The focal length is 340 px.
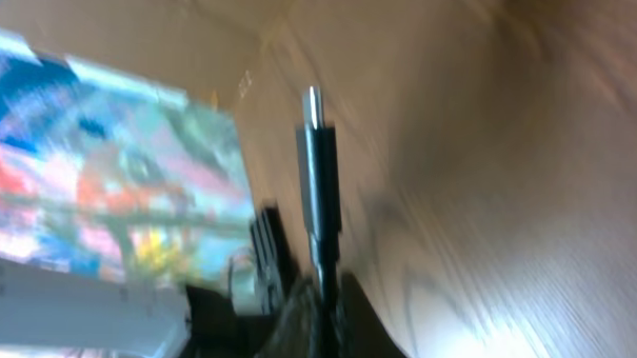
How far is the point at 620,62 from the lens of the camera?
23.1cm

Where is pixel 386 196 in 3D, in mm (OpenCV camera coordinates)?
(76, 19, 378)

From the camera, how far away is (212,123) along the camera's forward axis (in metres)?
0.856

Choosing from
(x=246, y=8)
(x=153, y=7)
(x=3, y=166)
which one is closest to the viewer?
(x=153, y=7)

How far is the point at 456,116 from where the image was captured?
0.327 metres

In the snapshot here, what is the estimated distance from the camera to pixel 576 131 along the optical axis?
0.245 metres

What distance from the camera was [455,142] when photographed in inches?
12.69

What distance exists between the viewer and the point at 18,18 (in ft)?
1.925

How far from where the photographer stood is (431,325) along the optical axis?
0.306 metres

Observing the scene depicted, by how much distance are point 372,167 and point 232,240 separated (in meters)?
0.918

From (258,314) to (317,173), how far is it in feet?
1.254

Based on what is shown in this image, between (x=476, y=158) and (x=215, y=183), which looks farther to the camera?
(x=215, y=183)

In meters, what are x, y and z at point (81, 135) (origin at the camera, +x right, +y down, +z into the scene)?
(-0.546, -0.101, 0.778)

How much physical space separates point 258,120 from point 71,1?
38.3cm

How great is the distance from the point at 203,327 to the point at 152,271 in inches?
39.78

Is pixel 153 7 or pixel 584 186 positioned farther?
pixel 153 7

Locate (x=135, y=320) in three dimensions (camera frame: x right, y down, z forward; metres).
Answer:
(-0.165, 0.127, 0.307)

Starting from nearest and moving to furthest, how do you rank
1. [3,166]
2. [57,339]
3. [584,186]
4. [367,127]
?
1. [584,186]
2. [57,339]
3. [367,127]
4. [3,166]

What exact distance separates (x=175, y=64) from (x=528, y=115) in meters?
0.679

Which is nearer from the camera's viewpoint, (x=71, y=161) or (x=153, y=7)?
(x=153, y=7)

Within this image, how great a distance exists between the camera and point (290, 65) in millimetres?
627

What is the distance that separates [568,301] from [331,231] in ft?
0.759

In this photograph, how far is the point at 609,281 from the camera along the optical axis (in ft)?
0.707
